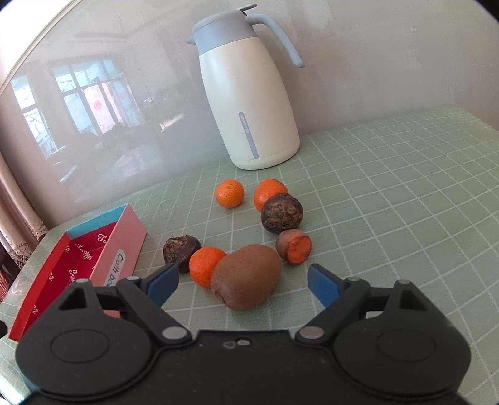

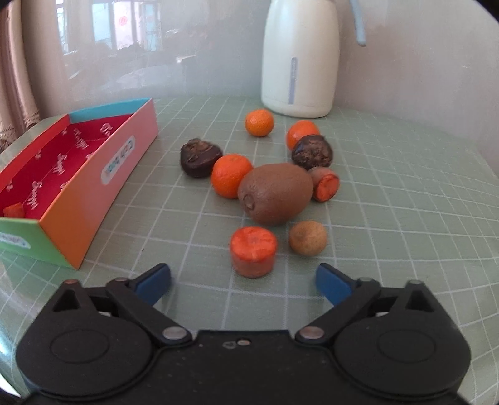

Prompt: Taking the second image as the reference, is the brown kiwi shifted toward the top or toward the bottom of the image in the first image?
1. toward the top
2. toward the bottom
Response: 2.

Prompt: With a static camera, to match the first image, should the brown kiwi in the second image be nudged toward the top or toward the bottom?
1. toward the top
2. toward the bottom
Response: 2.

